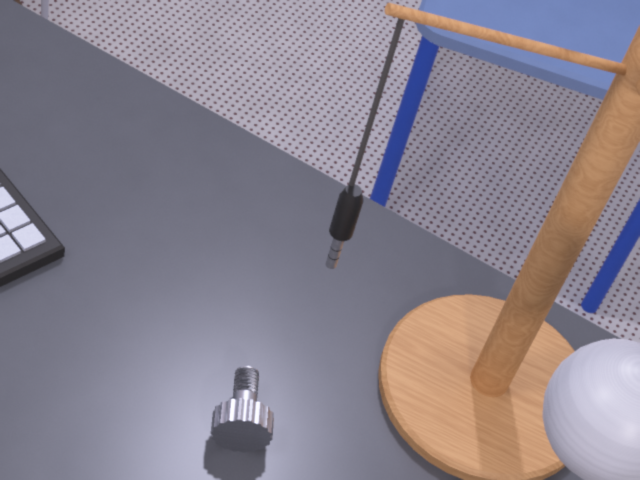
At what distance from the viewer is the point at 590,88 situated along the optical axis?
5.919 feet

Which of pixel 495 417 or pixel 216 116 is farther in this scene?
pixel 216 116

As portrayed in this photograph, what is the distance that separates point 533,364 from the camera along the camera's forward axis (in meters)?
0.90

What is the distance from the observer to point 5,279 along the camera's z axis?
87.2 cm

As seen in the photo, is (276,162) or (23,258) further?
(276,162)

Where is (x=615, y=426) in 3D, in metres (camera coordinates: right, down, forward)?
(0.126, 0.079, 0.563)

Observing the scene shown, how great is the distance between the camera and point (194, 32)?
94.17 inches

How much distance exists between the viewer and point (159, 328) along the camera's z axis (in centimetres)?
87.9

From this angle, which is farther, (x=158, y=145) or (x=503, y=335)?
(x=158, y=145)

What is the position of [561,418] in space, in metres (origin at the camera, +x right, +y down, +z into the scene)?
(0.106, 0.078, 0.578)

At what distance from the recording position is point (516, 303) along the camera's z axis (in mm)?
805

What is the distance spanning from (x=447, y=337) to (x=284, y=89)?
4.876 ft

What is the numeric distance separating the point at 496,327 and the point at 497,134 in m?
1.57

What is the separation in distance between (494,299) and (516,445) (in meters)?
0.12

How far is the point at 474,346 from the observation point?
0.90 m

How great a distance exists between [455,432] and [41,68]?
42.5 cm

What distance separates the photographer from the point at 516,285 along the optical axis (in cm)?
80.2
